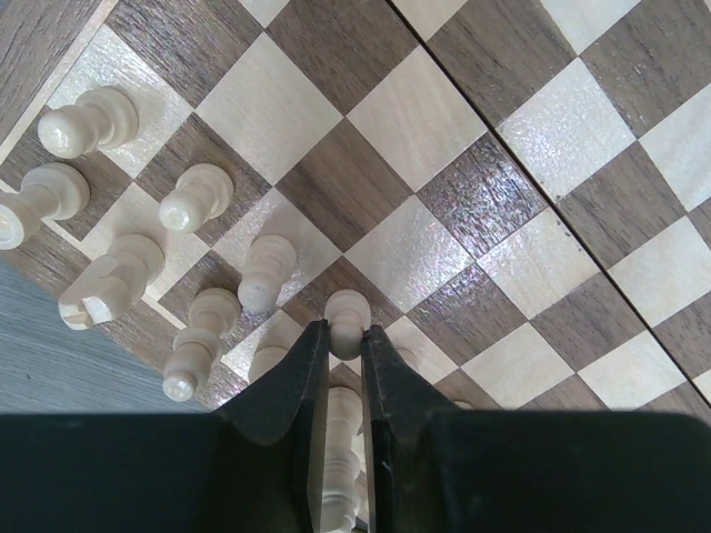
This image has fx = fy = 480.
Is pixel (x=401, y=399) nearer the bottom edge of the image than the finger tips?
yes
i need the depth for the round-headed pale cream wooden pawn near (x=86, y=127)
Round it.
12 cm
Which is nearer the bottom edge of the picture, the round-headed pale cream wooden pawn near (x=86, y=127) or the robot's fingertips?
the robot's fingertips
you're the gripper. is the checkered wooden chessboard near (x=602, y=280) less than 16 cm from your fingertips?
yes
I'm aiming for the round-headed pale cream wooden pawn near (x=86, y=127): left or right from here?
left
